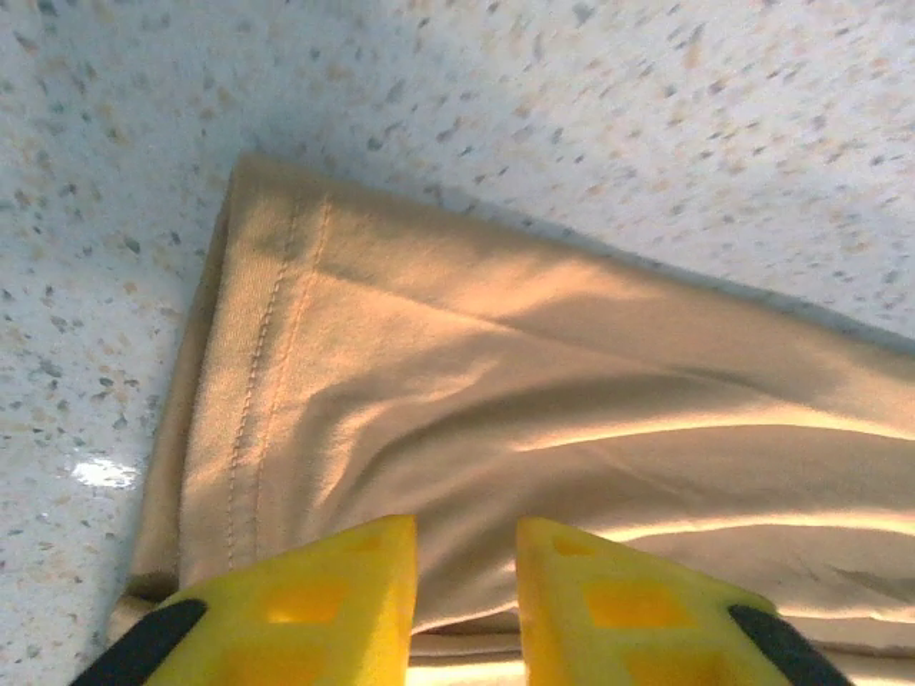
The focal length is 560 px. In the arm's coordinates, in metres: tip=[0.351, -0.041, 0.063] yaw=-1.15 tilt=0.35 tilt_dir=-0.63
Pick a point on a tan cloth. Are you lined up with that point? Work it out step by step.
Tan cloth: pixel (389, 356)
Where the gripper would land: (404, 422)
Gap right in the picture ≈ -0.003 m
Gap up in the picture ≈ 0.018 m
Picture right, in the arm's axes = (cos(yaw), sin(yaw)) = (cos(-1.15), sin(-1.15)) = (0.408, -0.913)
Picture up, in the arm's axes = (-sin(yaw), cos(yaw)) = (0.913, 0.408)
Move = gap right * picture right + gap up * picture up = -0.003 * (0.408, -0.913) + 0.018 * (0.913, 0.408) = (0.015, 0.010) m
New position = tip + move = (0.351, -0.041) + (0.015, 0.010) = (0.366, -0.031) m
Distance to move = sqrt(0.015^2 + 0.010^2) = 0.018 m
Lined up (within 0.02 m)? 0.018 < 0.02, so yes
